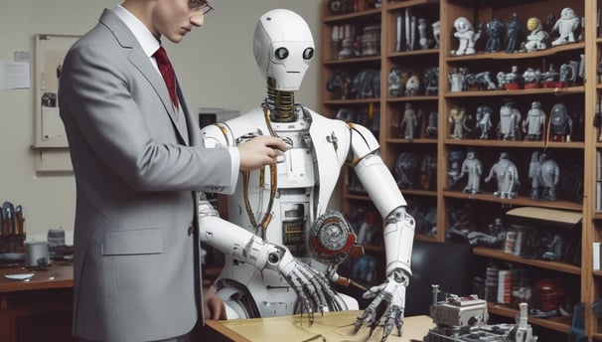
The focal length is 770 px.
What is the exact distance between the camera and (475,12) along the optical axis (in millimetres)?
4797

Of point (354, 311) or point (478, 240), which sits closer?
point (354, 311)

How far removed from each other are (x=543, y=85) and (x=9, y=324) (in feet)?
9.47

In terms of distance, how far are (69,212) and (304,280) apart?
2680mm

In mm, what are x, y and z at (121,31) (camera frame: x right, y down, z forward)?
(-385, -299, 1657)

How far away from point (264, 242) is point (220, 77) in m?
2.83

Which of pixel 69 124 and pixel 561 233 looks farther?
pixel 561 233

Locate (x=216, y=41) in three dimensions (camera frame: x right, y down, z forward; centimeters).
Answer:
(-56, -86, 512)

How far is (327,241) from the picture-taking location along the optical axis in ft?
8.29

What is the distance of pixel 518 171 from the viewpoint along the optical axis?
15.1ft

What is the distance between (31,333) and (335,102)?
9.42 ft

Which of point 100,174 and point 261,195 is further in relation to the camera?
point 261,195

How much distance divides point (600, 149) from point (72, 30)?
3067mm

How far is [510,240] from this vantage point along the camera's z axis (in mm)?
4320

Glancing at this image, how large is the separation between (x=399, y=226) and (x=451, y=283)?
1.02 meters

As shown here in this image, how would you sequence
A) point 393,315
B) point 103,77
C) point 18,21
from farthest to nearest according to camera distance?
1. point 18,21
2. point 393,315
3. point 103,77

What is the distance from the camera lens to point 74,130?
5.46 feet

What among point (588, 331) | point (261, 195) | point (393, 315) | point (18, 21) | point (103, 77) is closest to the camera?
point (103, 77)

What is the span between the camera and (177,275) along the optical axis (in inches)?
68.2

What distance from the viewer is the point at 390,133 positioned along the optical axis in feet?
16.8

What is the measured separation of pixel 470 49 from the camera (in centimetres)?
449

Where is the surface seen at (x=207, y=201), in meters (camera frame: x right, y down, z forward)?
(-0.32, 0.10, 2.66)

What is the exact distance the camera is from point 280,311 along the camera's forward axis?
8.54ft
